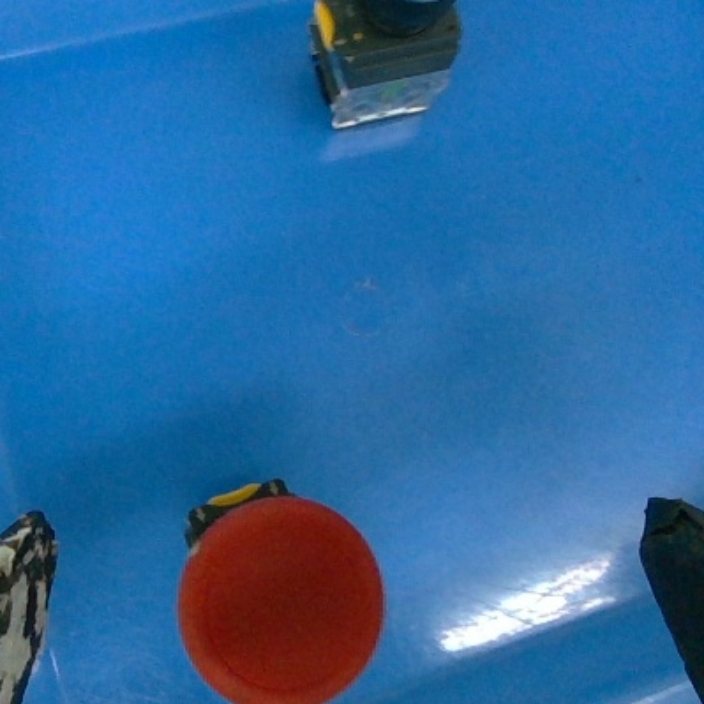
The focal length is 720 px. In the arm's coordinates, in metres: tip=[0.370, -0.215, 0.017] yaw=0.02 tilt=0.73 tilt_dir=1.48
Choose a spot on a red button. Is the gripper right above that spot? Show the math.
Red button: at (281, 600)
Spot straight below the gripper: (325, 533)
Error right in the image ≈ -0.008 m
Error up in the image ≈ -0.012 m
Image right, in the arm's axes = (cos(yaw), sin(yaw)) = (cos(0.02), sin(0.02)) = (1.000, 0.020)
Image up, in the arm's axes = (-sin(yaw), cos(yaw)) = (-0.020, 1.000)
Move = error right × image right + error up × image up = -0.008 × (1.000, 0.020) + (-0.012) × (-0.020, 1.000) = (-0.008, -0.012) m
Target = tip + move = (0.370, -0.215) + (-0.008, -0.012) = (0.362, -0.227) m
Distance to move = √((-0.008)² + (-0.012)²) = 0.014 m
Lined up (within 0.02 m)? 0.014 < 0.02, so yes
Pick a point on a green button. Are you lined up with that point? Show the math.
Green button: at (404, 6)
Spot straight below the gripper: (325, 533)
Error right in the image ≈ 0.026 m
Error up in the image ≈ 0.123 m
Image right, in the arm's axes = (cos(yaw), sin(yaw)) = (cos(0.02), sin(0.02)) = (1.000, 0.020)
Image up, in the arm's axes = (-sin(yaw), cos(yaw)) = (-0.020, 1.000)
Move = error right × image right + error up × image up = 0.026 × (1.000, 0.020) + 0.123 × (-0.020, 1.000) = (0.024, 0.124) m
Target = tip + move = (0.370, -0.215) + (0.024, 0.124) = (0.394, -0.091) m
Distance to move = √(0.024² + 0.124²) = 0.126 m
Lined up (within 0.02 m)? 0.126 ≥ 0.02, so no
